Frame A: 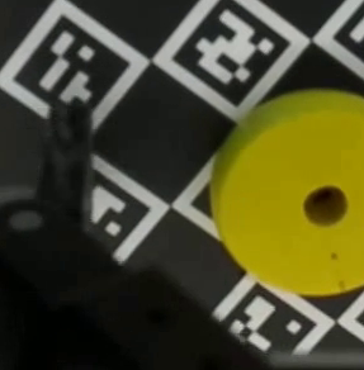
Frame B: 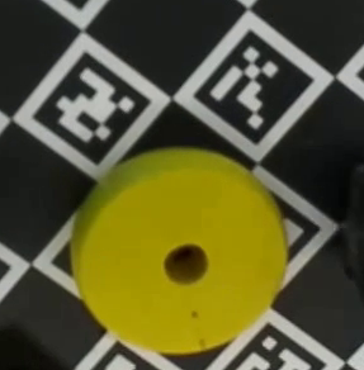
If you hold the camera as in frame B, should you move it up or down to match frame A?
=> down
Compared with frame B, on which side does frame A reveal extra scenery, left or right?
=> left
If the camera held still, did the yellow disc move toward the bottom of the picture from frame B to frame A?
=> no
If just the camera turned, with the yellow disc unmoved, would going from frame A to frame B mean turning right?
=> yes
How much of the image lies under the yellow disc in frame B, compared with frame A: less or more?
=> less
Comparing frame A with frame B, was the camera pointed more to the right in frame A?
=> no
